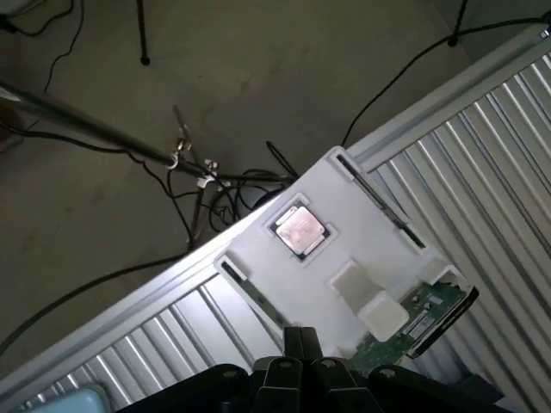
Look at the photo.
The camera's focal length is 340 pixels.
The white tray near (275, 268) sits 379 millimetres from the camera.
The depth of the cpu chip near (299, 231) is 367 millimetres.
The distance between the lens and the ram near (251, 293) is 364 millimetres.
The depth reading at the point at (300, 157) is 1233 millimetres.
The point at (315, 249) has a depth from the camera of 371 millimetres.
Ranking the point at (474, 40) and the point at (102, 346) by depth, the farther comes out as the point at (474, 40).
